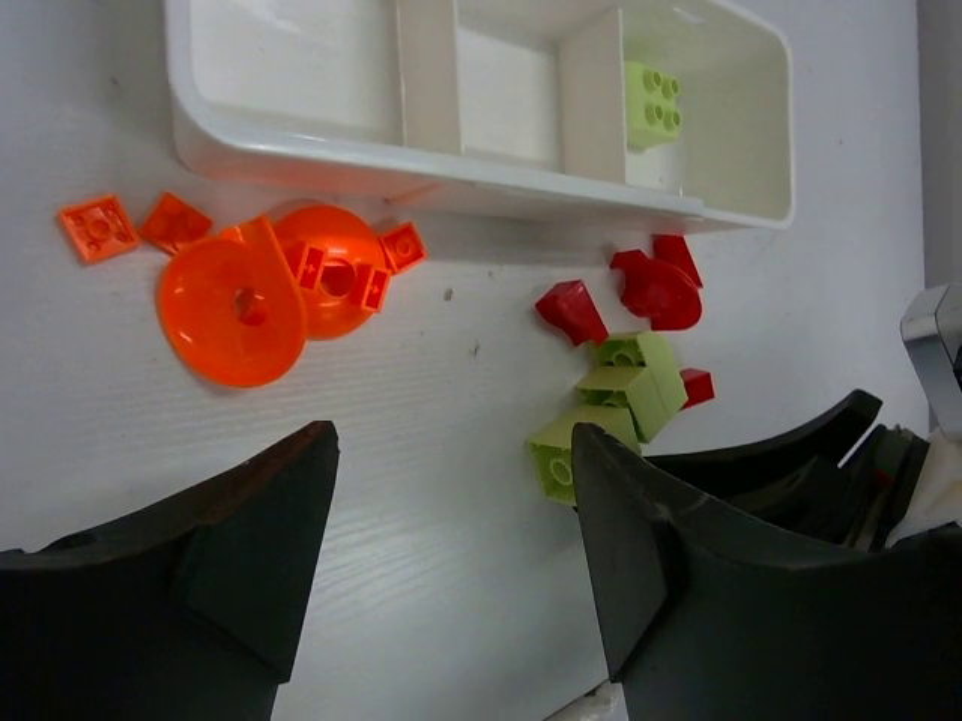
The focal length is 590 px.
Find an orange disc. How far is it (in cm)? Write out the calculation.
Pixel: (229, 299)
Endpoints: (205, 240), (259, 385)
Span in the image = √((259 - 205)² + (385 - 240)²) = 155 px
Actual span ≈ 4.7 cm
Distance from the camera = focal length × actual span / span in the image = 590 × 4.7 / 155 = 17.9 cm
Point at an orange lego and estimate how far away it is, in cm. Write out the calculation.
Pixel: (98, 226)
Endpoints: (87, 201), (112, 255)
Span in the image = √((112 - 87)² + (255 - 201)²) = 60 px
Actual span ≈ 1.7 cm
Distance from the camera = focal length × actual span / span in the image = 590 × 1.7 / 60 = 16.7 cm
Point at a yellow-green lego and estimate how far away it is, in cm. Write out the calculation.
Pixel: (653, 90)
Endpoints: (651, 68), (655, 145)
Span in the image = √((655 - 651)² + (145 - 68)²) = 77 px
Actual span ≈ 3.6 cm
Distance from the camera = focal length × actual span / span in the image = 590 × 3.6 / 77 = 27.6 cm
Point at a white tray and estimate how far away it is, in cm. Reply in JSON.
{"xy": [388, 108], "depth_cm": 22.4}
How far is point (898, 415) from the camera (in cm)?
54.2
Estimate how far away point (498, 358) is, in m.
0.26
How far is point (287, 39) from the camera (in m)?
0.20
